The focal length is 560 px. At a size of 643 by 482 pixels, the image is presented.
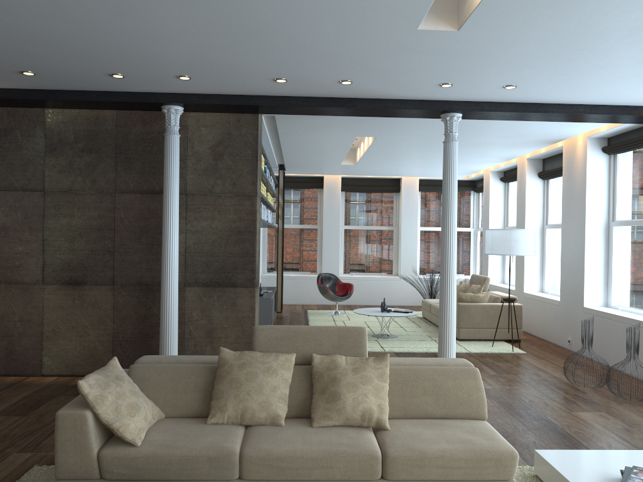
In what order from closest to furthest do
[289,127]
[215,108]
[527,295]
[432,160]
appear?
[215,108]
[289,127]
[527,295]
[432,160]

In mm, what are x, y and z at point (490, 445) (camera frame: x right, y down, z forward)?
(966, 1171, 3179)

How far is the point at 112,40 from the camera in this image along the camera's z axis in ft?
13.6

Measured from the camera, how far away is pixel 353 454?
3.08 meters

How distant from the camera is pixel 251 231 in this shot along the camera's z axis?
6.10 metres

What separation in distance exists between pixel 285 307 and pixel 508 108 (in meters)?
7.63

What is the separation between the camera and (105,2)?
136 inches

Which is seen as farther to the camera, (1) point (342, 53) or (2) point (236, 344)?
(2) point (236, 344)

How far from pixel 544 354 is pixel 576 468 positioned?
4605mm

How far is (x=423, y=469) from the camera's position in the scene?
309 cm

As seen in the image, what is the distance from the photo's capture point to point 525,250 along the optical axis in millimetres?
7644

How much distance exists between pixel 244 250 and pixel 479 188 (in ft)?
26.9

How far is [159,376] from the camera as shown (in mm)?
3646

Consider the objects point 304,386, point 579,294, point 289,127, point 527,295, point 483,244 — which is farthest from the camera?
point 483,244

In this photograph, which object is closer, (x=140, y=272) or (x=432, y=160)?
(x=140, y=272)

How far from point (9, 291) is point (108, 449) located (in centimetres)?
372

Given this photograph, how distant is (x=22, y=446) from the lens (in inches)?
159

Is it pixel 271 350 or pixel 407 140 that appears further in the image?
pixel 407 140

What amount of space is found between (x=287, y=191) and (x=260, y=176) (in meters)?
6.84

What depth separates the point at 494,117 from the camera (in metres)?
6.04

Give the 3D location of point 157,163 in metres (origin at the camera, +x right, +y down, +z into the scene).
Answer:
(-1.78, -0.84, 6.06)

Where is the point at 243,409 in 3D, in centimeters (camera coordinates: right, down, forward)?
(-48, 104, 343)

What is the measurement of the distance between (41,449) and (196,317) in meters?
2.27
